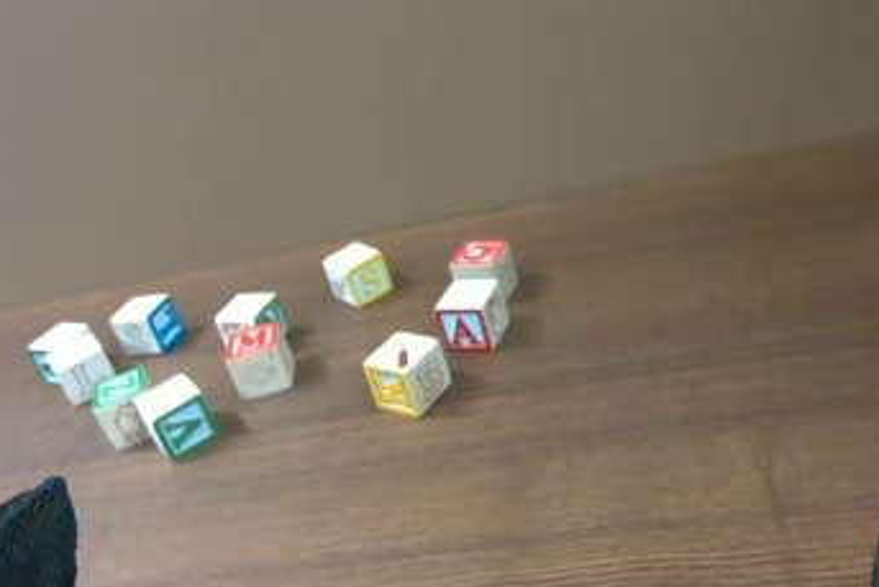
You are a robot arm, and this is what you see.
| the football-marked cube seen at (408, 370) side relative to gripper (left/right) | Left |
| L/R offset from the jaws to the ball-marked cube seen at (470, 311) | Left 0.6 cm |
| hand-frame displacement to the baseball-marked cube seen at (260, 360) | Left 12.6 cm, down 19.4 cm and forward 32.7 cm |
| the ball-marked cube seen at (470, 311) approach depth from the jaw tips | 32.6 cm |
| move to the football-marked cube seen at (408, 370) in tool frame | Left 3.6 cm, down 16.7 cm and forward 27.8 cm |
